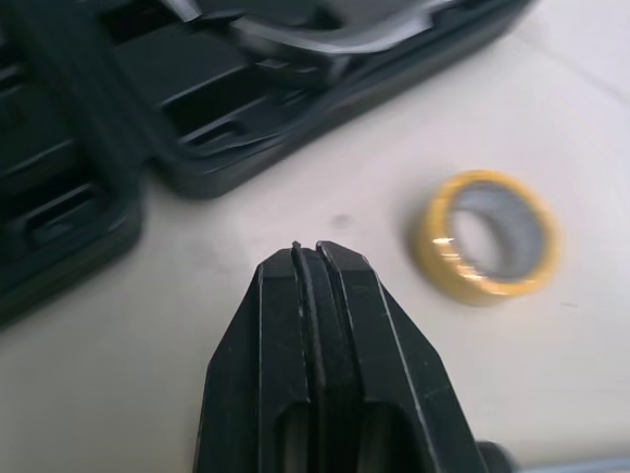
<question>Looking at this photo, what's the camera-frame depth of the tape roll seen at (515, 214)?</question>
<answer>Looks like 140 millimeters.</answer>
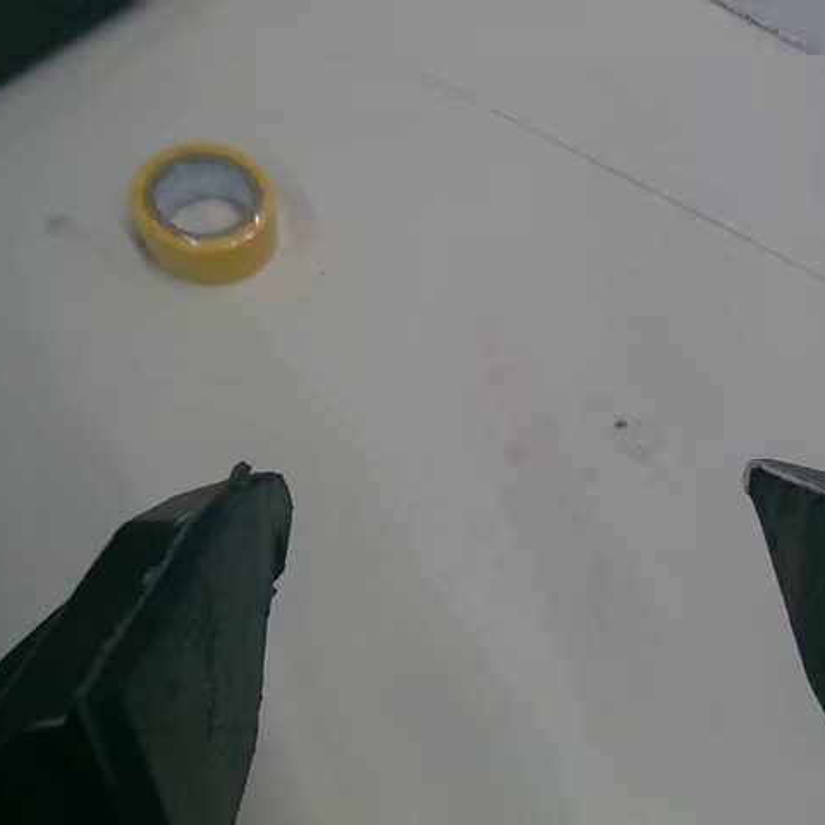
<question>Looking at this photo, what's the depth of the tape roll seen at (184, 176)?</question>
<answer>Looks like 216 millimeters.</answer>
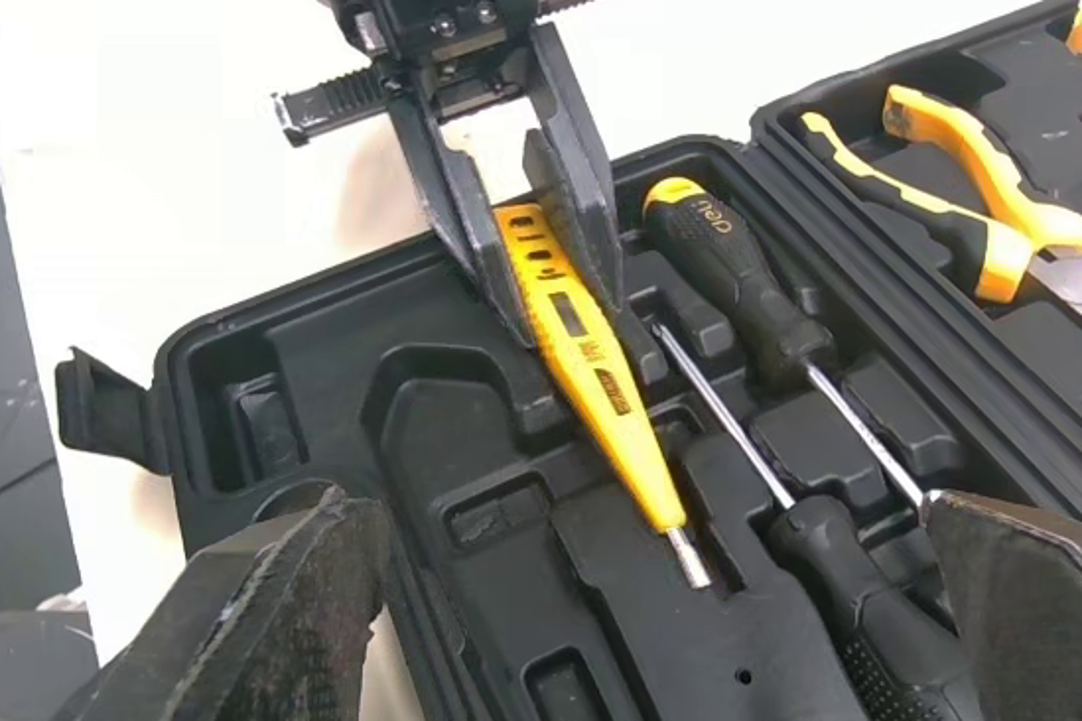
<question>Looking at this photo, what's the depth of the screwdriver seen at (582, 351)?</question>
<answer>Looks like 197 millimeters.</answer>
